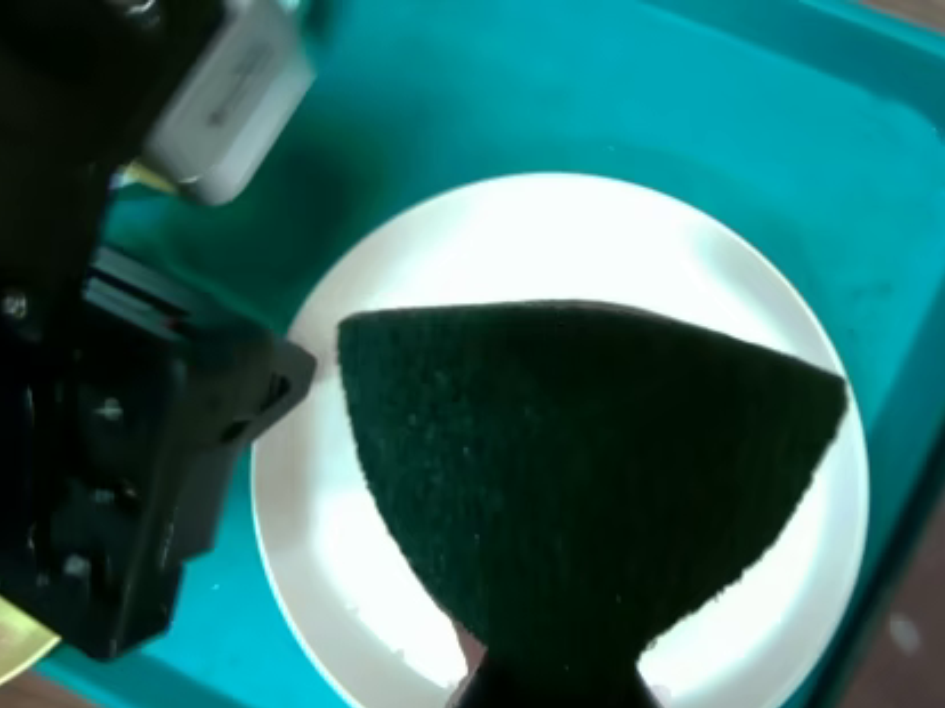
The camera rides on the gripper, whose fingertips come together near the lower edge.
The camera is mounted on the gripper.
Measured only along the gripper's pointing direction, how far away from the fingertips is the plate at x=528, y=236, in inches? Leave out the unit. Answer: 6.4
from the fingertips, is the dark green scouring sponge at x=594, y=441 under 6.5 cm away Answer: Yes
